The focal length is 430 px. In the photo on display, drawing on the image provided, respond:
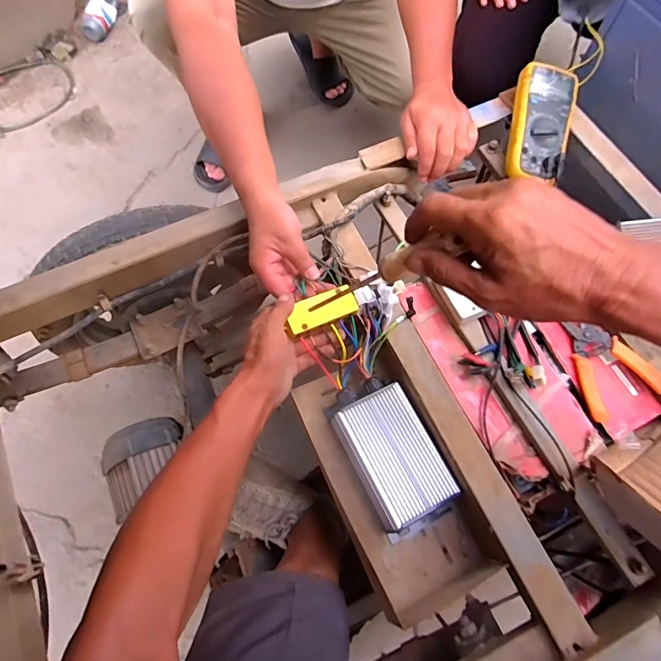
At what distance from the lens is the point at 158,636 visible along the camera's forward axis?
0.267m

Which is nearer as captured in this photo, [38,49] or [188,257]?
[188,257]

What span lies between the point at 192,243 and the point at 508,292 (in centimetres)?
46.4

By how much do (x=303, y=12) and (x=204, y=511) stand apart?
3.198 feet

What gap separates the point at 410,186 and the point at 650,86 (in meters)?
0.359

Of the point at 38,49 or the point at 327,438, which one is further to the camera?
the point at 38,49

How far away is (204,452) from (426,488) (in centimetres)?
26.8

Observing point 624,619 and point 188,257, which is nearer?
point 624,619

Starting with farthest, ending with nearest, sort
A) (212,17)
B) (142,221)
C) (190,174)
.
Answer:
(190,174) > (142,221) > (212,17)

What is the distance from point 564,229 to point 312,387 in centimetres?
40.1

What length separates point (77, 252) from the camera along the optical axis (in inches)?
25.23

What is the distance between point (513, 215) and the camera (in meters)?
0.255

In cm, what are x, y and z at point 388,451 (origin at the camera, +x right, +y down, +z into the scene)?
(7.0, 14.5, 51.7)

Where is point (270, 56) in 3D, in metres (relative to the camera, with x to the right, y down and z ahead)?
(-0.178, -0.814, 1.278)

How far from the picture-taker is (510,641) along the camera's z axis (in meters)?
0.445

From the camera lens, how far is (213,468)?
0.365 m

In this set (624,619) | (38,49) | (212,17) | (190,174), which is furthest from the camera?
(38,49)

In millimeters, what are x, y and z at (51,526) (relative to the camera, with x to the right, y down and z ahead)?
(-605, 424, 934)

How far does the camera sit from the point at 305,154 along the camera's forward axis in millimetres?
1161

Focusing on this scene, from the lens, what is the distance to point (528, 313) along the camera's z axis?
0.277 m

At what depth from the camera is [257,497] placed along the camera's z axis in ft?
1.936

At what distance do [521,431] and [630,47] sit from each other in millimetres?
576

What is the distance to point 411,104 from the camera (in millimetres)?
630
